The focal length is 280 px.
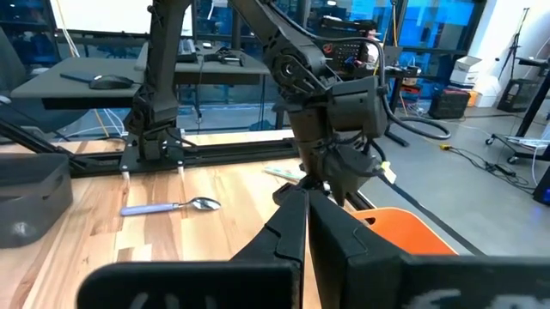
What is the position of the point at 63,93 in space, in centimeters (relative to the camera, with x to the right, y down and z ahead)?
(-65.1, -18.3, 82.6)

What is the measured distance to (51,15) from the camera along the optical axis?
2523mm

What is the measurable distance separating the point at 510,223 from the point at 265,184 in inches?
87.85

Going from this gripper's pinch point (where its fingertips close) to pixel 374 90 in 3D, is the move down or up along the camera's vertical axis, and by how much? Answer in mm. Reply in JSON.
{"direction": "up", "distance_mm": 97}

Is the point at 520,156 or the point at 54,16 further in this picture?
the point at 520,156

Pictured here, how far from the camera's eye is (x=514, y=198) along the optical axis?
2284 millimetres

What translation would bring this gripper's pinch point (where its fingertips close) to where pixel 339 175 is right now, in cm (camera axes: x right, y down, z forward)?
(7.1, 1.0, 27.6)

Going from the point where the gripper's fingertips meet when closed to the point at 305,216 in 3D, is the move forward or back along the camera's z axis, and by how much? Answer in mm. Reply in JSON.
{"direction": "back", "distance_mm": 28}

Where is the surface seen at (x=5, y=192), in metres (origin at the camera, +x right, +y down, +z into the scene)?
(-0.456, 0.062, 0.458)

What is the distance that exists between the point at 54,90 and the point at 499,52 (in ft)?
19.316

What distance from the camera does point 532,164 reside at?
279.4 cm

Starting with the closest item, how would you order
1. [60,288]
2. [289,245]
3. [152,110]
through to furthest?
1. [289,245]
2. [60,288]
3. [152,110]

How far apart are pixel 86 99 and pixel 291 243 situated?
1013 mm

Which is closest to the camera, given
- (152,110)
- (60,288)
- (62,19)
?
(60,288)

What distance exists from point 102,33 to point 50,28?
447 mm

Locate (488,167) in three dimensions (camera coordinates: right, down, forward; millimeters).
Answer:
(2088, 128, 2766)

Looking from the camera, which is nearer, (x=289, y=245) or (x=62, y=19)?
(x=289, y=245)

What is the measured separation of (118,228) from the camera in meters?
0.439

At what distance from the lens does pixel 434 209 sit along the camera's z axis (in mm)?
2069

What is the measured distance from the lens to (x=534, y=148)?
2.864 m

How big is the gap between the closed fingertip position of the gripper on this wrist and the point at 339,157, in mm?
281

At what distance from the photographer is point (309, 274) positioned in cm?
39.4

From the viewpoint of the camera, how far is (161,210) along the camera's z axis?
0.484 meters

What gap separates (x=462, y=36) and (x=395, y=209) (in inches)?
218.46

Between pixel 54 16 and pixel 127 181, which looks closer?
pixel 127 181

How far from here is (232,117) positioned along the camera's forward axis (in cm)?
327.2

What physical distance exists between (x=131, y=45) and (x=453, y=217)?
334.8 centimetres
